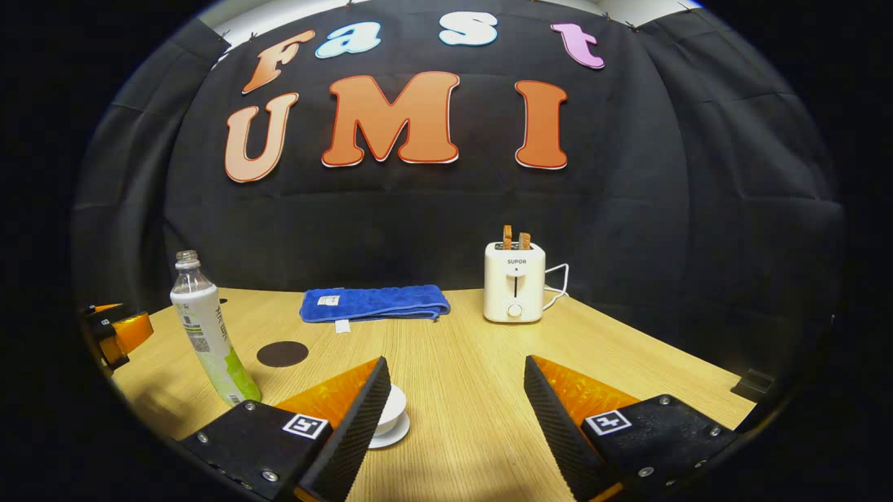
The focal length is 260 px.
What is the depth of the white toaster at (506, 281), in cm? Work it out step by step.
True size ≈ 12.7 cm
Opposite edges: (485, 281), (544, 283)
Size in pixels = √((544 − 485)² + (283 − 281)²) = 59 px
Distance from the camera = focal length × true size ÷ size in pixels = 260 × 12.7 ÷ 59 = 56.0 cm
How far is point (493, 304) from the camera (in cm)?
54.6
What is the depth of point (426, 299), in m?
0.62
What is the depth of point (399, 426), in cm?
20.4
